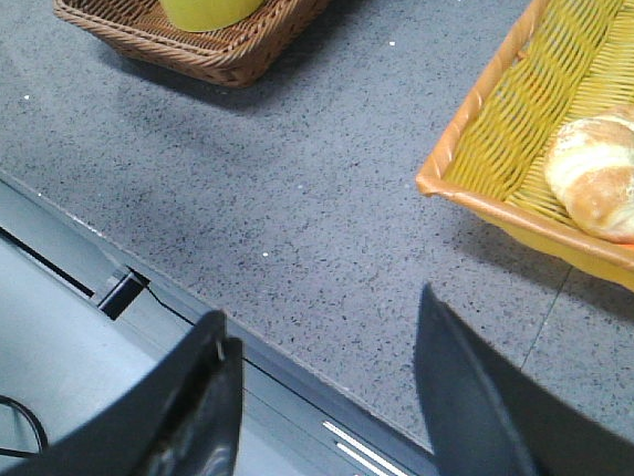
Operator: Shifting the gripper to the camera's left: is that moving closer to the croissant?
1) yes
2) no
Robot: 2
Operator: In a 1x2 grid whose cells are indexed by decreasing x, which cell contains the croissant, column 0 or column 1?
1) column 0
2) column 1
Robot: 1
